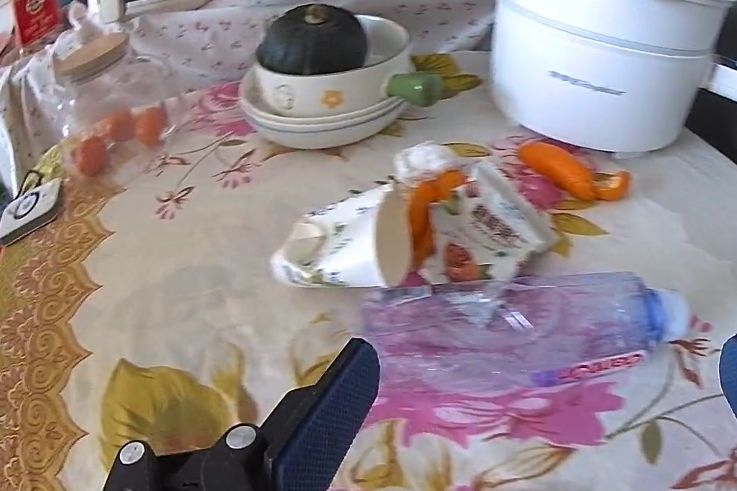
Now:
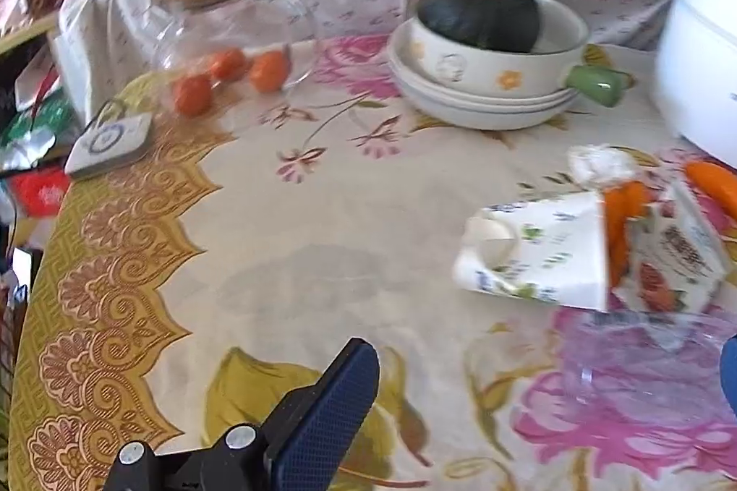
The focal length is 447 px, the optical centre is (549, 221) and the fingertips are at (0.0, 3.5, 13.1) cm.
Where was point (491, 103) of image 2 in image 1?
[321, 122]
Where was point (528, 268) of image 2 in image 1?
[323, 257]
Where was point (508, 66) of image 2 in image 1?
[329, 86]
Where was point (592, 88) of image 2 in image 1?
[409, 92]
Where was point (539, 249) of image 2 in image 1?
[337, 241]
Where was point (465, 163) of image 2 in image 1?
[304, 181]
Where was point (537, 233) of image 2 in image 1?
[342, 228]
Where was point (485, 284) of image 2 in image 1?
[292, 277]
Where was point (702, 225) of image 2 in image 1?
[512, 199]
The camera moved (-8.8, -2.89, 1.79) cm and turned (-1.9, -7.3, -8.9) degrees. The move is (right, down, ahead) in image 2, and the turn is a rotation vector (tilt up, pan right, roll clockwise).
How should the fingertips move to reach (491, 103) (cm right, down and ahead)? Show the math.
Same point in image 1: (321, 122)
Lens distortion: too large to triangulate
Estimated depth ≈ 32.6 cm
Right of the camera ≈ -4.4 cm
Down from the camera ≈ -8.9 cm
Offset = (right, down, depth) - fingertips = (-4.4, -8.9, 32.6) - (0.0, 3.5, 13.1) = (-4.4, -12.4, 19.5) cm
Between the fingers? no
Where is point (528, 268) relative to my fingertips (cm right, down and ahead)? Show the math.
Same point in image 1: (323, 257)
Lens distortion: too large to triangulate
Estimated depth ≈ 22.5 cm
Right of the camera = (x - centre x) × depth / focal length = (528 - 549) × 22.5 / 447 = -1.1 cm
Down from the camera = (y - centre y) × depth / focal length = (268 - 221) × 22.5 / 447 = 2.4 cm
Offset = (right, down, depth) - fingertips = (-1.1, 2.4, 22.5) - (0.0, 3.5, 13.1) = (-1.1, -1.1, 9.4) cm
Between the fingers? no
